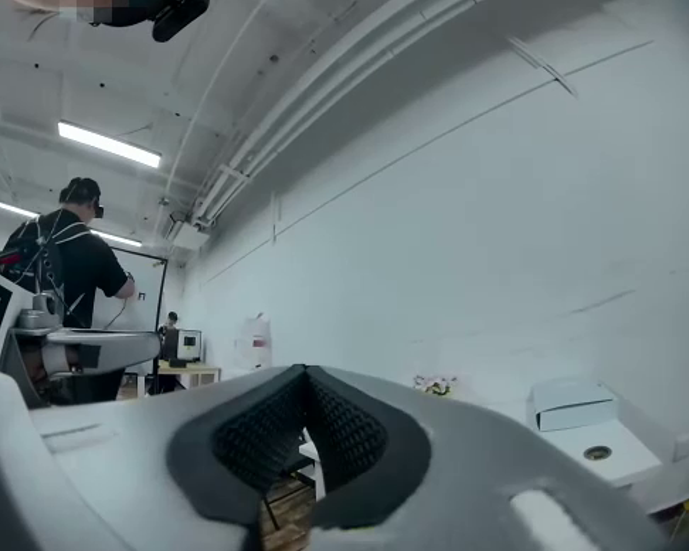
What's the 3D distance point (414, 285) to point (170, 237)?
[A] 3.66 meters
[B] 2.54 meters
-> A
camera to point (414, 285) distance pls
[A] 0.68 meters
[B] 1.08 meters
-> B
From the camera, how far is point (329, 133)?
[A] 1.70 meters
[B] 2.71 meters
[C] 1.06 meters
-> A
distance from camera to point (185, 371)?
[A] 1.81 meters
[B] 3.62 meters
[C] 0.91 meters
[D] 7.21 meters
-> A
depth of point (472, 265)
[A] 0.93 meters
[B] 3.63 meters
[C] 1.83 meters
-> A
